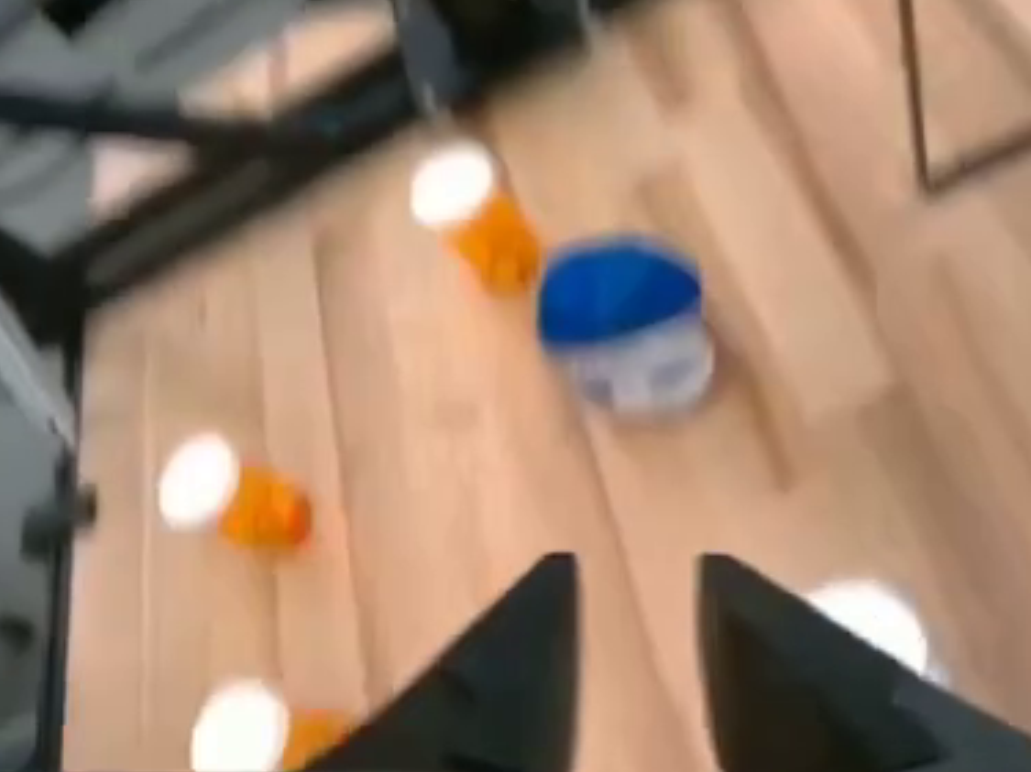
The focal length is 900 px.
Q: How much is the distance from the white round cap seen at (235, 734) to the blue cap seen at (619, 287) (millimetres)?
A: About 232 millimetres, straight-line.
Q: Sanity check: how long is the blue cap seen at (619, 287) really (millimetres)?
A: Roughly 61 millimetres.
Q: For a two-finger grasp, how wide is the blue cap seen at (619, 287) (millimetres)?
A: About 38 millimetres, judging by the image.
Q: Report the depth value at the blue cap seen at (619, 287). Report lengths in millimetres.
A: About 339 millimetres from the camera.
